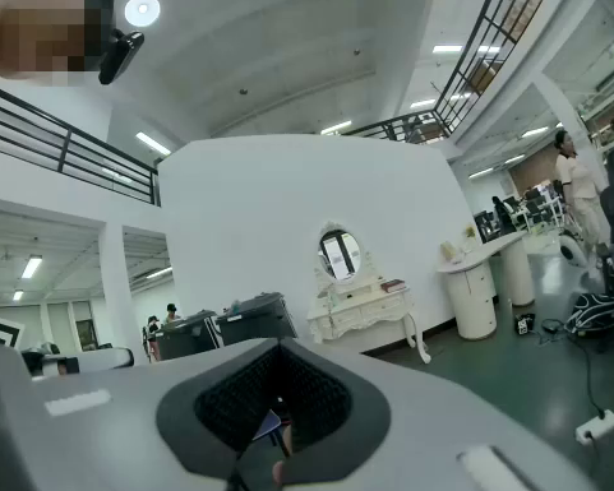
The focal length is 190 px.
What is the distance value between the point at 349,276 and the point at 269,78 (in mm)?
5237

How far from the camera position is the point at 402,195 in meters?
2.10

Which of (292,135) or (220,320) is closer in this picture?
(220,320)

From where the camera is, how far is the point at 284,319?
1.54 meters

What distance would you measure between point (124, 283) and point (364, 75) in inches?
281.20

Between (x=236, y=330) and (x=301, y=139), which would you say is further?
(x=301, y=139)

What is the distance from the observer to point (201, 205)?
7.905 ft

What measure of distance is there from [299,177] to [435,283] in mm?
1983

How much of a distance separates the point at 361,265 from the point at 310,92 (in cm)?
532.8

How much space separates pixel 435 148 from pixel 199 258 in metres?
3.39

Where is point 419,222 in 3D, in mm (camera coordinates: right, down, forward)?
(1268, -256, 2050)

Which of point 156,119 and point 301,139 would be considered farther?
point 156,119

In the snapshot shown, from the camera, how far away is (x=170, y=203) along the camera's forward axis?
2508 millimetres

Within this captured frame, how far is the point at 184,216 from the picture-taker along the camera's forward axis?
8.000ft

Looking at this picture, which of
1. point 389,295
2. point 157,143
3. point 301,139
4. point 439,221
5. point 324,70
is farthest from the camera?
point 324,70

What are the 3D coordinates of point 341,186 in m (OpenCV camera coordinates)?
(0.406, -0.679, 2.192)

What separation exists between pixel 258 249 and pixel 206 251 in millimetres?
759

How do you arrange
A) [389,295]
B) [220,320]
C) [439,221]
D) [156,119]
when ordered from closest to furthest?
1. [220,320]
2. [389,295]
3. [439,221]
4. [156,119]

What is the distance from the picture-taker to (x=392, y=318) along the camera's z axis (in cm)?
161.1

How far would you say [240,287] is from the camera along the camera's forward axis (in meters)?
2.21

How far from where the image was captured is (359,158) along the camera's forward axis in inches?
86.86

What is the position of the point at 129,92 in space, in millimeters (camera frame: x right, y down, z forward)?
(-3438, -3140, 2273)

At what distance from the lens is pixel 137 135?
3.25m
